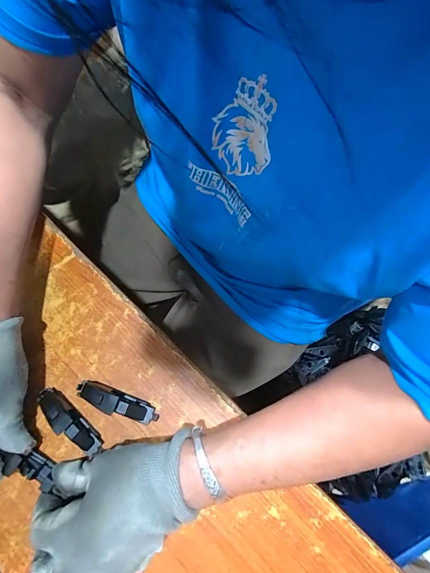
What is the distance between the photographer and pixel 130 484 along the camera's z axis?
230mm

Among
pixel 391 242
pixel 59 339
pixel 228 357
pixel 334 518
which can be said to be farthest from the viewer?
pixel 228 357

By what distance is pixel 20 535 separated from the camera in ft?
0.90

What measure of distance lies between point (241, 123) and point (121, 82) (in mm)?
265

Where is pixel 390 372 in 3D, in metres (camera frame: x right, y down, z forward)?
(0.141, 0.069, 0.244)

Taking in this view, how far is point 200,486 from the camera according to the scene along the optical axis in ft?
0.77

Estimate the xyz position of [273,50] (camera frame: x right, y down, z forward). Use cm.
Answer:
(3.6, -14.7, 18.9)

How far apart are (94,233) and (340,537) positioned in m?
0.63

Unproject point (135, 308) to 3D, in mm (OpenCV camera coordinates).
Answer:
(-85, 23, 325)

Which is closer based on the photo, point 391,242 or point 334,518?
point 391,242

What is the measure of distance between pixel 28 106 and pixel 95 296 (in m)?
0.19

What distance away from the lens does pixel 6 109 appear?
0.27 m

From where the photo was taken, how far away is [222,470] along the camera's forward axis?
0.776ft

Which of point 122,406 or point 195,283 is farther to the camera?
point 195,283

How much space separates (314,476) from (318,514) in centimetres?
7.4

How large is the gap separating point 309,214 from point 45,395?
0.944ft

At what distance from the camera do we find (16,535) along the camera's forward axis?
0.901ft

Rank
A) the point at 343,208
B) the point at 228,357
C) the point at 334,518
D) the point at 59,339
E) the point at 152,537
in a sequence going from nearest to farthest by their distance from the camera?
the point at 343,208, the point at 152,537, the point at 334,518, the point at 59,339, the point at 228,357

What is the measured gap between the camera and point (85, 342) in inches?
12.48

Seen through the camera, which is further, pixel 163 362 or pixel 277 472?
pixel 163 362

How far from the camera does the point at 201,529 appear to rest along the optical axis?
0.899 ft

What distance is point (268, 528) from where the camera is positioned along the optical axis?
0.27 meters

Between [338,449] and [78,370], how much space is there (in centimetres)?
24.9
